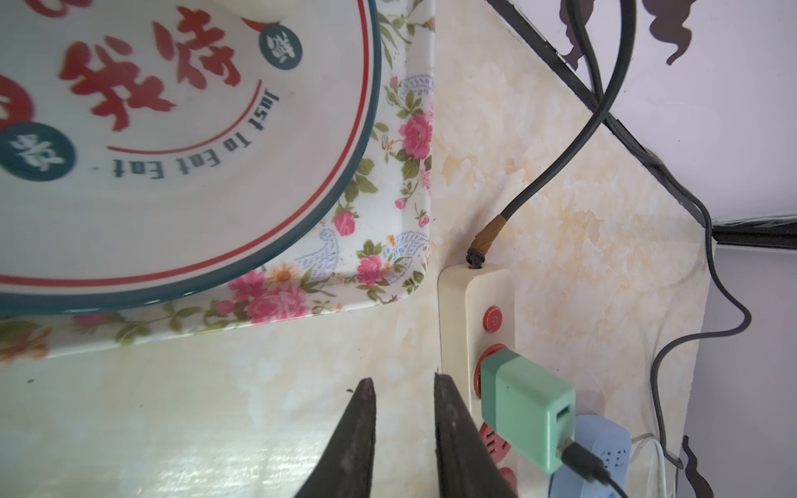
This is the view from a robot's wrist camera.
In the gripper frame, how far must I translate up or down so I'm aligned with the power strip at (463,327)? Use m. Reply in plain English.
The TCP, moving up or down in the gripper's own frame to center on the power strip at (463,327), needs to go 0.042 m down.
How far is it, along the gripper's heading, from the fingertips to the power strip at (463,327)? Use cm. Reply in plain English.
The approach depth from the fingertips to the power strip at (463,327) is about 7.6 cm.
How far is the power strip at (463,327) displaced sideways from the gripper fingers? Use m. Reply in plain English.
The left-right offset of the power strip at (463,327) with respect to the end effector is 0.041 m to the right.
